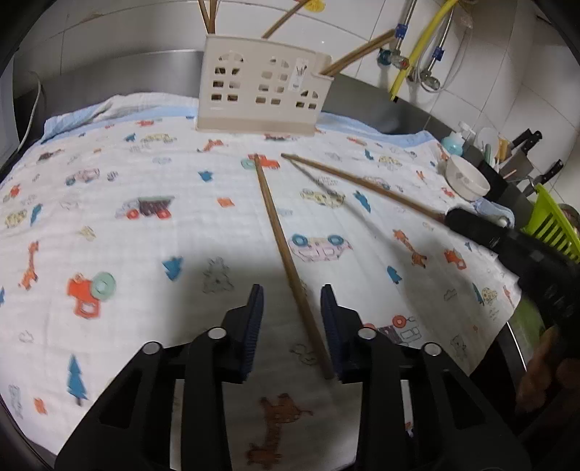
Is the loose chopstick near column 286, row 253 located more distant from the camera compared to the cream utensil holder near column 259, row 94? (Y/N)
N

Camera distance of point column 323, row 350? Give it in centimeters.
12.5 centimeters

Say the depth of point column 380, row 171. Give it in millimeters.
328 millimeters

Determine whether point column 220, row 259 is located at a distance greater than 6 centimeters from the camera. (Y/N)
Y

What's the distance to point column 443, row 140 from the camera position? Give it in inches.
18.1 inches

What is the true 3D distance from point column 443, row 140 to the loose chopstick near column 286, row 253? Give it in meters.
0.571 meters

